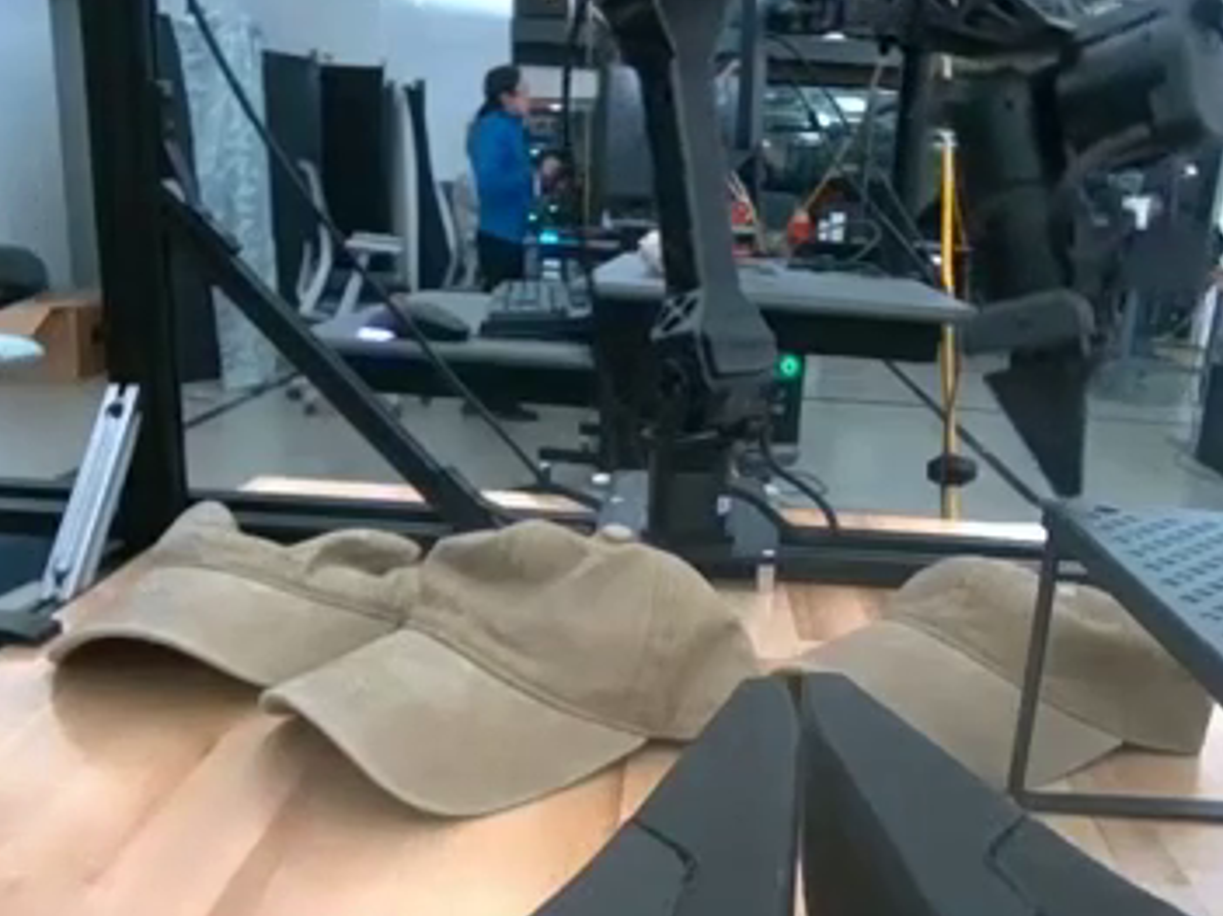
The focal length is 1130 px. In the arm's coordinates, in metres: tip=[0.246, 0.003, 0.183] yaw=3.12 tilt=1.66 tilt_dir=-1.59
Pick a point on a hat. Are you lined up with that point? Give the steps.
Hat: pixel (569, 656)
Going straight down, the gripper lands: below the picture
Gap right in the picture: about -0.062 m
Gap up in the picture: about 0.402 m
Picture right, in the arm's axes = (cos(yaw), sin(yaw)) = (cos(3.12), sin(3.12)) = (-1.000, 0.022)
Picture up, in the arm's axes = (-sin(yaw), cos(yaw)) = (-0.022, -1.000)
Move = gap right * picture right + gap up * picture up = -0.062 * (-1.000, 0.022) + 0.402 * (-0.022, -1.000) = (0.053, -0.403) m
Goal = tip + move = (0.246, 0.003) + (0.053, -0.403) = (0.299, -0.400) m
Length of the move = sqrt(0.053^2 + (-0.403)^2) = 0.406 m
Lined up (within 0.02 m)? 0.406 >= 0.02, so no
